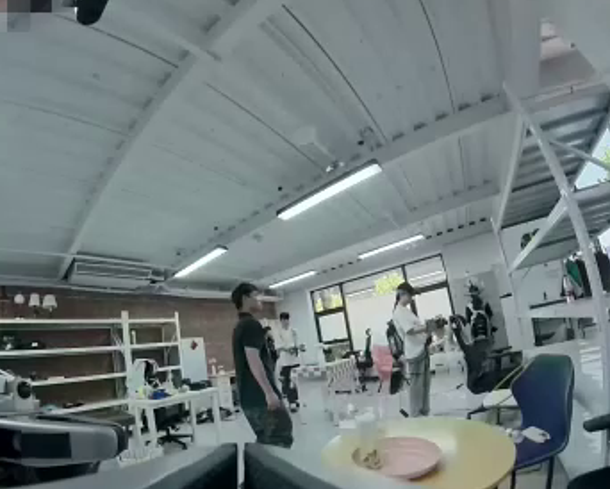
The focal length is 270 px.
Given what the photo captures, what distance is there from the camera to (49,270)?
3240 mm

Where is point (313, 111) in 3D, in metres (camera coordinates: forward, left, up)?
(2.367, -0.098, 1.158)

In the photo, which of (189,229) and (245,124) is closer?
(245,124)

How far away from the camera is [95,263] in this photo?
3300 millimetres

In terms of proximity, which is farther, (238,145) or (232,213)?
(232,213)

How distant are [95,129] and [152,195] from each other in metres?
1.101

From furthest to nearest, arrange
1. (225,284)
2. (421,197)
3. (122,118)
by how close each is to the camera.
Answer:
(225,284)
(421,197)
(122,118)

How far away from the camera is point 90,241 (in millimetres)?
3086

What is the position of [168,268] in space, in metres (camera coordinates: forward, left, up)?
(4.425, 2.433, -0.358)

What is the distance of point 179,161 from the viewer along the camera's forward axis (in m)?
2.449

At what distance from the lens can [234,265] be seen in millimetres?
5266

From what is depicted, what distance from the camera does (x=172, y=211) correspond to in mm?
3152

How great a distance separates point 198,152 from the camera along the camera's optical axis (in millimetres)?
2435

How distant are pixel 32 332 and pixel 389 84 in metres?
5.383

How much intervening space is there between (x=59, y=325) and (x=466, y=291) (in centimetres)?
734.5

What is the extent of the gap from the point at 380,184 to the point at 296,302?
2.581 m

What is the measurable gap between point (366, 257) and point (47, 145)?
5.129 m

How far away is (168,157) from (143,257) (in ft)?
8.102

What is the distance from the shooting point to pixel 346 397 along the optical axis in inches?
176.57

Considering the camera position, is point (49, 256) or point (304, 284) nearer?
point (49, 256)

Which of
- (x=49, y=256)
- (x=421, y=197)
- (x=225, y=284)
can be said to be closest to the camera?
(x=49, y=256)

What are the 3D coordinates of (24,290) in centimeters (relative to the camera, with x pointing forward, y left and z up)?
(271.4, 426.1, -43.9)

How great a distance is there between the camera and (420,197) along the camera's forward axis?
4.334 meters
